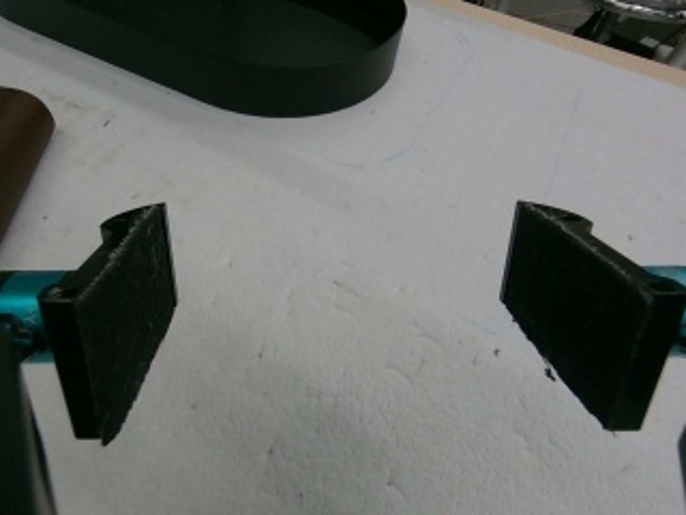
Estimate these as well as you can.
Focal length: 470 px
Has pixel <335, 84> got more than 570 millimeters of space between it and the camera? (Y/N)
N
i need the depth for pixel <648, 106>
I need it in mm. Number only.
304
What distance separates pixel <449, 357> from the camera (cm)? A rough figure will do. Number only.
17
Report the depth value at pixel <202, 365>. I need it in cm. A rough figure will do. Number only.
16
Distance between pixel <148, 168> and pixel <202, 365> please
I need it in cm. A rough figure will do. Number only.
11
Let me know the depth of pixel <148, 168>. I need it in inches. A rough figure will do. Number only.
8
